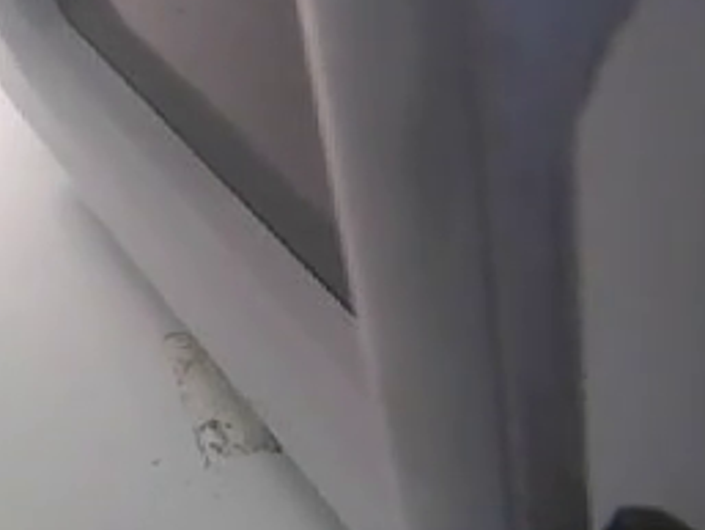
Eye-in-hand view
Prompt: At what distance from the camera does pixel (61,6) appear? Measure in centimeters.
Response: It's about 35.1 centimeters away.

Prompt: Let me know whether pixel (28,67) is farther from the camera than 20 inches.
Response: nope

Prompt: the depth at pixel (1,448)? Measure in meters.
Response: 0.335 meters from the camera.

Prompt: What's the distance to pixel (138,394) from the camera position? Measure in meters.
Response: Roughly 0.346 meters from the viewpoint.

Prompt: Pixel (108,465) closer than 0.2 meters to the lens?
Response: nope

